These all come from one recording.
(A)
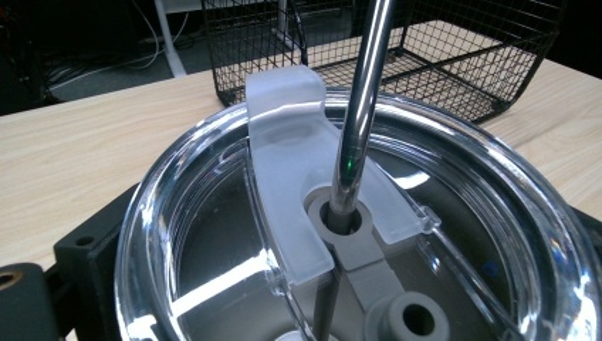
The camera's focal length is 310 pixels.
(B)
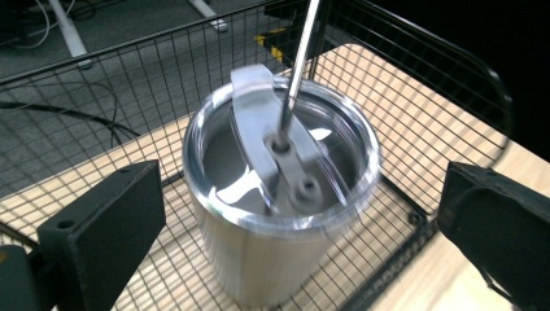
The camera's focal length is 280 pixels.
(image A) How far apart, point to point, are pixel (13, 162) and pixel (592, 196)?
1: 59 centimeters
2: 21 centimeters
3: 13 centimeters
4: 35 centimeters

1

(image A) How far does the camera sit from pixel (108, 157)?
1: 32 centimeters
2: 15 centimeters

1

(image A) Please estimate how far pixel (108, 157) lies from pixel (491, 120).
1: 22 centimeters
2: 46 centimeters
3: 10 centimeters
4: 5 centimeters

2

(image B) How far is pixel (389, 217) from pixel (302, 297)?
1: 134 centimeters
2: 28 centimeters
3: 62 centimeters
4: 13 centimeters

4

